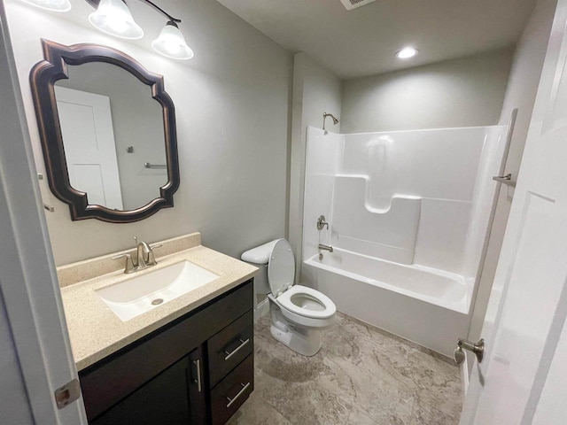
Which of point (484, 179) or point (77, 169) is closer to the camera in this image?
point (77, 169)

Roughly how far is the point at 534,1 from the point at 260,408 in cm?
291

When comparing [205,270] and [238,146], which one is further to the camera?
[238,146]

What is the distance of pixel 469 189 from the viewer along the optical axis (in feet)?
7.04

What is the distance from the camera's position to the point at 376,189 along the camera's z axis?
2619mm

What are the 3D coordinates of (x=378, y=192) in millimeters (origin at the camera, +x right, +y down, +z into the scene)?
(1067, -223, 2605)

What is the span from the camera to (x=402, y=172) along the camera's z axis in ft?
8.01

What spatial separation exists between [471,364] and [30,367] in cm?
214

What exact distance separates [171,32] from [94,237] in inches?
41.3

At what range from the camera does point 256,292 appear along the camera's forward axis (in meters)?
1.86

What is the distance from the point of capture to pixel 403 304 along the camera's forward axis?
1937mm

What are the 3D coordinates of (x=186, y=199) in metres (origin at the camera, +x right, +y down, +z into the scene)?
(-0.61, -0.08, 1.47)

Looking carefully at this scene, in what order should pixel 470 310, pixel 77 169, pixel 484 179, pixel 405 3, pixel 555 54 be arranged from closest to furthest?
1. pixel 555 54
2. pixel 77 169
3. pixel 405 3
4. pixel 470 310
5. pixel 484 179

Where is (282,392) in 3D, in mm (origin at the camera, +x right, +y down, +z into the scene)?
(-9, 1167, 1506)

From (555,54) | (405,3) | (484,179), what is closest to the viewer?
(555,54)

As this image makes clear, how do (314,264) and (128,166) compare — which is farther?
(314,264)

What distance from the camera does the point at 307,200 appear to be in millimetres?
2346

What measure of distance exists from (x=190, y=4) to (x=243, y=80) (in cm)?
49

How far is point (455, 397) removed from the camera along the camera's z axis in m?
1.50

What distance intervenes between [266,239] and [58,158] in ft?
4.83

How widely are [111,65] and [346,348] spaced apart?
7.74 ft

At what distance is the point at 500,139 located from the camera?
5.82 feet

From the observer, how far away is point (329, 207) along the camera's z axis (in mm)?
2797
